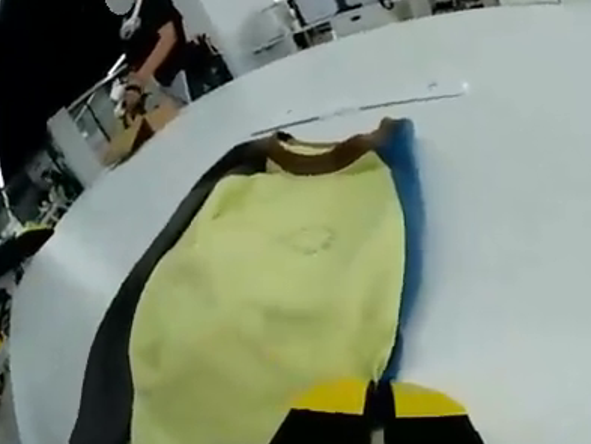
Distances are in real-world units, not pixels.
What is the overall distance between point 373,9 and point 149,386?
7.253ft

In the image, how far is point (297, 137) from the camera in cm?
36.7

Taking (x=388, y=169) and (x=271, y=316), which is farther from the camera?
(x=388, y=169)

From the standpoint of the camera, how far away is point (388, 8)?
1664 mm

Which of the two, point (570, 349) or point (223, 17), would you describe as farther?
point (223, 17)

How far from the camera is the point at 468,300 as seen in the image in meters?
0.127

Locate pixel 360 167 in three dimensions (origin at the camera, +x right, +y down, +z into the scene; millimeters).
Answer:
(47, -40, 228)

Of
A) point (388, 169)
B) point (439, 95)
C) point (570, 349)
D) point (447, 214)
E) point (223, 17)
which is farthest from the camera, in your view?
point (223, 17)

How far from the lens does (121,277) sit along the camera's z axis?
13.60 inches

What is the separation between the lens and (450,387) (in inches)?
4.10

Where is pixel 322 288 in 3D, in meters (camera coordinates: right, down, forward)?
(0.012, 0.030, 0.144)

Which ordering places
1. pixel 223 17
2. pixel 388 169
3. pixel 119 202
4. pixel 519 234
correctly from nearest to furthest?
pixel 519 234
pixel 388 169
pixel 119 202
pixel 223 17

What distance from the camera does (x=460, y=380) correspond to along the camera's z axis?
0.340 ft

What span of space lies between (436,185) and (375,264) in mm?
86

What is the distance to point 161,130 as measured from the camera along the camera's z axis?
113.8cm

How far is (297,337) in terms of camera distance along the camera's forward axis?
0.132m

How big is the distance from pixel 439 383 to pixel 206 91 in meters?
1.553

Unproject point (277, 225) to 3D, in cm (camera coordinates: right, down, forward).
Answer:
(-1.2, 0.2, 21.2)

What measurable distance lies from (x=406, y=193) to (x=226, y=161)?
21.0 cm

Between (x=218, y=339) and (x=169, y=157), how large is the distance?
60.8cm

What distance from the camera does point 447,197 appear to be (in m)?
0.180

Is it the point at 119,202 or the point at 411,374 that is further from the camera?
the point at 119,202

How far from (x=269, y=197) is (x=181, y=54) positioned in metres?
1.367
